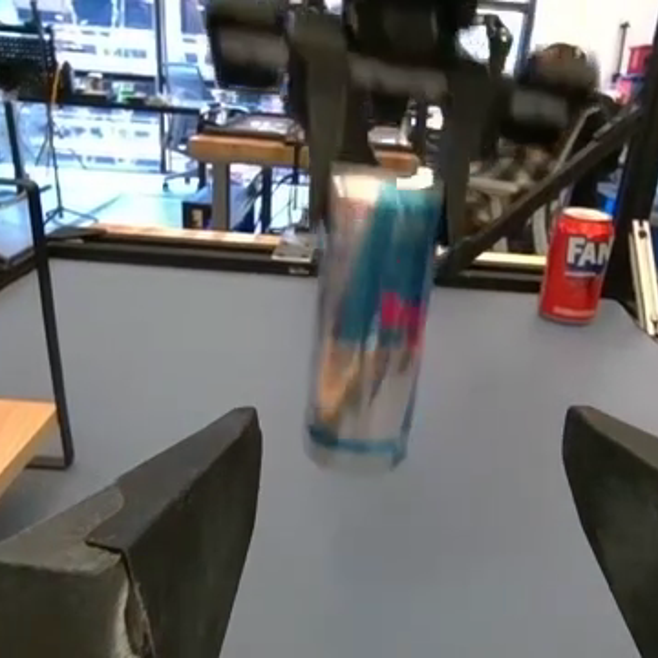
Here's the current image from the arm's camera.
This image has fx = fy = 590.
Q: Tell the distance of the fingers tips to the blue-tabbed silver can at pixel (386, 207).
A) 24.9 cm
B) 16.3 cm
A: B
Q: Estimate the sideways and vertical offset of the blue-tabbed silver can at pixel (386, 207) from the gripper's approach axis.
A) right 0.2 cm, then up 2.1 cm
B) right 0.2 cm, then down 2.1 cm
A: A
